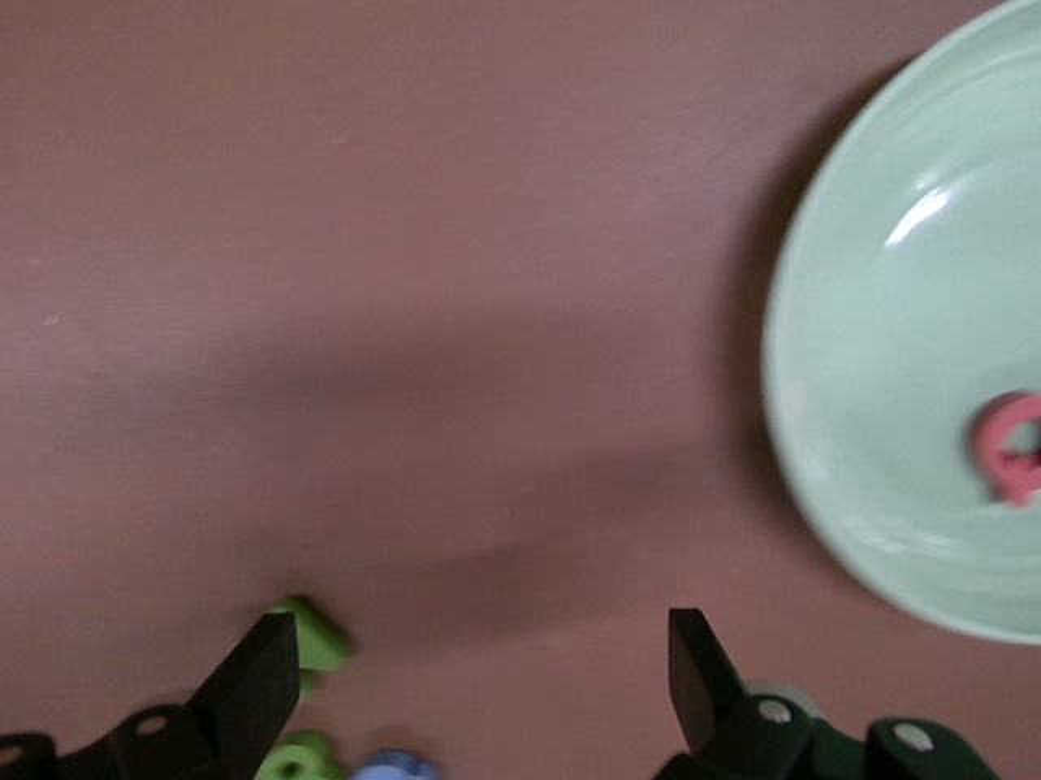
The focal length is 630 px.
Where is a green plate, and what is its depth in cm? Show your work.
Pixel: (879, 359)
Opposite edges: (901, 72), (901, 606)
Apparent size = 606 − 72 = 534 px
Actual size ≈ 16.0 cm
Distance from the camera = focal length × actual size / apparent size = 630 × 16.0 / 534 = 18.9 cm
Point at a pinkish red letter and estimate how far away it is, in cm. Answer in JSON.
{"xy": [1012, 447], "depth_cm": 21.1}
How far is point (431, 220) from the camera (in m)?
0.208
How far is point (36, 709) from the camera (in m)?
0.244
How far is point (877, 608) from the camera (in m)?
0.228
